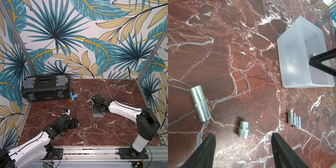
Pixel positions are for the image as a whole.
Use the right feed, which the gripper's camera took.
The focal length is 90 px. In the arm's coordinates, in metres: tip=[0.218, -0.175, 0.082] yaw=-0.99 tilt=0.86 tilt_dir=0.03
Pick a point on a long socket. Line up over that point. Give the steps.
Long socket: at (201, 103)
Going straight down, the gripper lands at: (221, 125)
Gap right in the picture ≈ -0.035 m
Gap up in the picture ≈ 0.032 m
Picture right, in the arm's axes = (cos(yaw), sin(yaw)) = (cos(-0.99), sin(-0.99)) = (0.549, -0.836)
Picture up, in the arm's axes = (-sin(yaw), cos(yaw)) = (0.836, 0.549)
Move = gap right * picture right + gap up * picture up = -0.035 * (0.549, -0.836) + 0.032 * (0.836, 0.549) = (0.008, 0.047) m
New position = tip + move = (0.218, -0.175) + (0.008, 0.047) = (0.226, -0.128) m
Distance to move = sqrt(0.008^2 + 0.047^2) = 0.048 m
Lined up to begin with (within 0.02 m)? 0.048 >= 0.02, so no
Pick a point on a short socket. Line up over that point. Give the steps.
Short socket: at (243, 129)
Going straight down, the gripper lands at: (221, 125)
Gap right in the picture ≈ 0.034 m
Gap up in the picture ≈ -0.006 m
Picture right, in the arm's axes = (cos(yaw), sin(yaw)) = (cos(-0.99), sin(-0.99)) = (0.549, -0.836)
Picture up, in the arm's axes = (-sin(yaw), cos(yaw)) = (0.836, 0.549)
Move = gap right * picture right + gap up * picture up = 0.034 * (0.549, -0.836) + (-0.006) * (0.836, 0.549) = (0.014, -0.032) m
New position = tip + move = (0.218, -0.175) + (0.014, -0.032) = (0.232, -0.207) m
Distance to move = sqrt(0.014^2 + (-0.032)^2) = 0.035 m
Lined up to begin with (within 0.02 m)? 0.035 >= 0.02, so no
